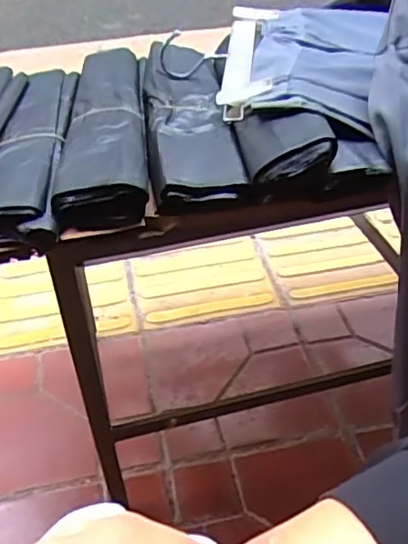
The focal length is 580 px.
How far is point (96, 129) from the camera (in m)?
0.629
